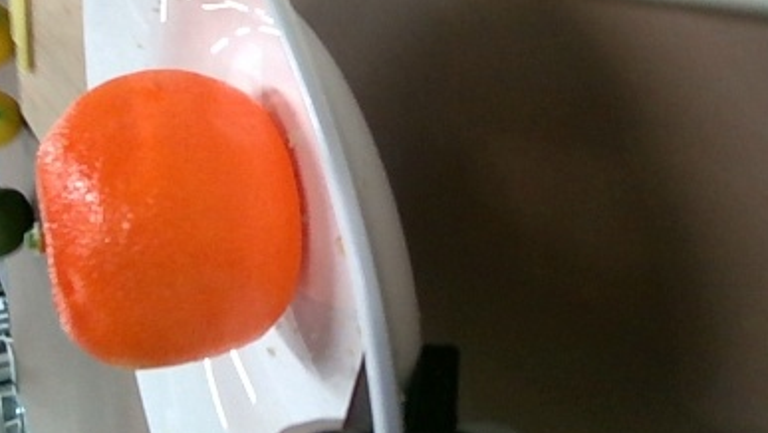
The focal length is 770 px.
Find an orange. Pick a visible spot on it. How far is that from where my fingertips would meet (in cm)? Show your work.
Where the fingertips would meet: at (414, 394), depth ≈ 16.4 cm
Orange: at (167, 175), depth ≈ 17.7 cm
Ahead = object depth - fingertip depth = 17.7 - 16.4 = 1.3 cm
Right of the fingertips ≈ -5.8 cm
Down from the fingertips ≈ -4.6 cm
Total distance = √(ahead² + right² + down²) = √(1.3² + (-5.8)² + (-4.6)²) = 7.5 cm
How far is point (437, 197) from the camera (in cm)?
20.7
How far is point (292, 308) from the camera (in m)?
0.215
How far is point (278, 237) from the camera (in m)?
0.189
